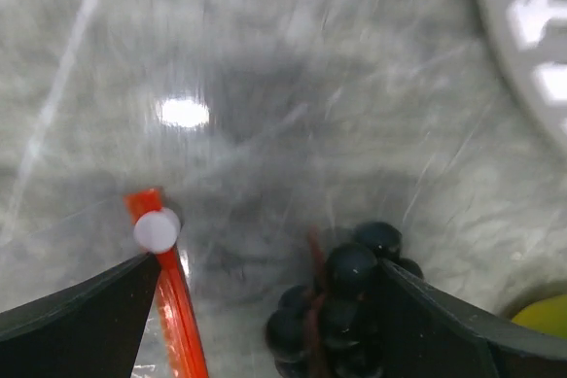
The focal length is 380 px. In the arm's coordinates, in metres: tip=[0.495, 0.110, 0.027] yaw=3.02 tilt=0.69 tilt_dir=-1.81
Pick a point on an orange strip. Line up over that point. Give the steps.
Orange strip: at (185, 343)
Going straight down, the gripper lands at: (260, 255)
Error right in the picture: about -0.033 m
Error up in the picture: about -0.040 m
Picture right, in the arm's axes = (cos(yaw), sin(yaw)) = (cos(3.02), sin(3.02)) = (-0.993, 0.121)
Picture up, in the arm's axes = (-sin(yaw), cos(yaw)) = (-0.121, -0.993)
Move = error right * picture right + error up * picture up = -0.033 * (-0.993, 0.121) + (-0.040) * (-0.121, -0.993) = (0.038, 0.036) m
Target = tip + move = (0.495, 0.110) + (0.038, 0.036) = (0.533, 0.146) m
Distance to move = sqrt(0.038^2 + 0.036^2) = 0.052 m
Already lined up (within 0.02 m)? 0.052 >= 0.02, so no
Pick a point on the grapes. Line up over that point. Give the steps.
Grapes: at (346, 314)
Going straight down, the gripper lands at: (260, 255)
Error right in the picture: about 0.030 m
Error up in the picture: about -0.013 m
Picture right, in the arm's axes = (cos(yaw), sin(yaw)) = (cos(3.02), sin(3.02)) = (-0.993, 0.121)
Picture up, in the arm's axes = (-sin(yaw), cos(yaw)) = (-0.121, -0.993)
Move = error right * picture right + error up * picture up = 0.030 * (-0.993, 0.121) + (-0.013) * (-0.121, -0.993) = (-0.028, 0.017) m
Target = tip + move = (0.495, 0.110) + (-0.028, 0.017) = (0.467, 0.127) m
Distance to move = sqrt((-0.028)^2 + 0.017^2) = 0.033 m
Already lined up (within 0.02 m)? 0.033 >= 0.02, so no
